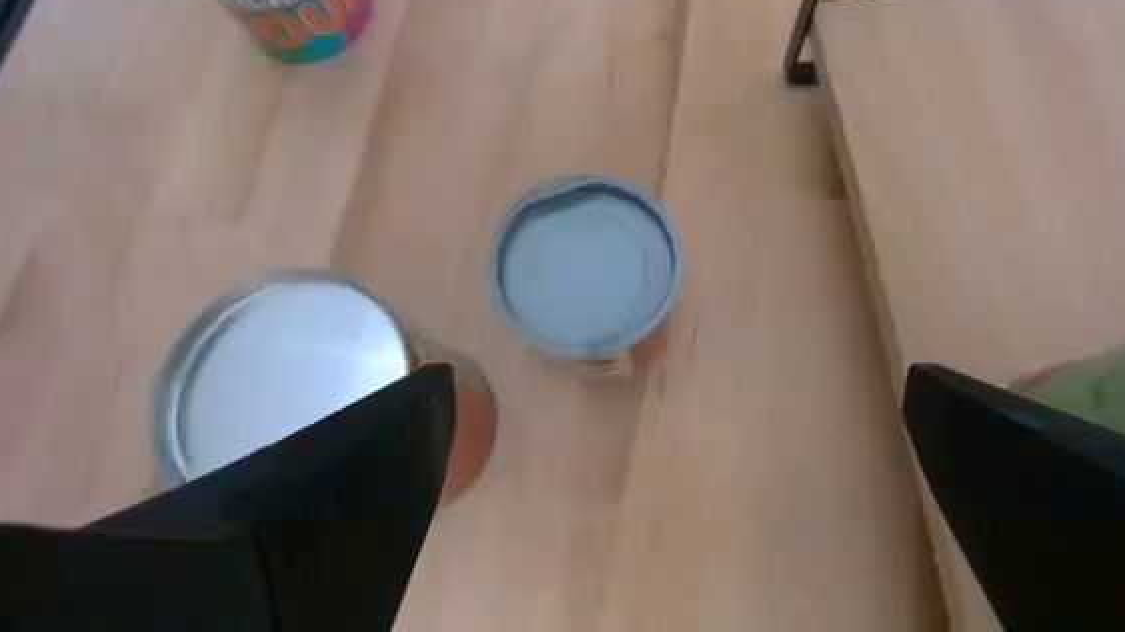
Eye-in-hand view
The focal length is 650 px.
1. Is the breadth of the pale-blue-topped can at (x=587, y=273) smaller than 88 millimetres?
yes
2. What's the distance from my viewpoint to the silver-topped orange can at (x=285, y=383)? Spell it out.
one hundred sixty-eight millimetres
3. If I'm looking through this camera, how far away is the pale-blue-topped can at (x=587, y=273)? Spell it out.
two hundred twenty-two millimetres
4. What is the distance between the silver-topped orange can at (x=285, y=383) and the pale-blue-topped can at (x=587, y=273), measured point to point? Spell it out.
ninety-seven millimetres
